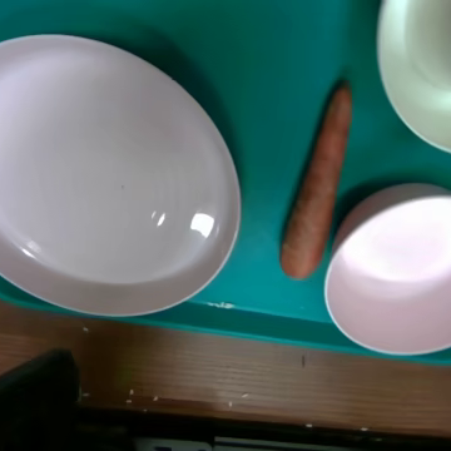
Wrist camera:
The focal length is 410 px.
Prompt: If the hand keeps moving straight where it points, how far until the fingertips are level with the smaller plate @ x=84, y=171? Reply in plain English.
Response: 17.4 centimeters.

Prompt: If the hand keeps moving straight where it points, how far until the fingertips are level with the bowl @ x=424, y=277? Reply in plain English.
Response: 18.3 centimeters.

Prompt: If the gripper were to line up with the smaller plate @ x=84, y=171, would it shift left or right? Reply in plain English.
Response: Looks like left.

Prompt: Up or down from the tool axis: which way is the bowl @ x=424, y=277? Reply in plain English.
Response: It's down.

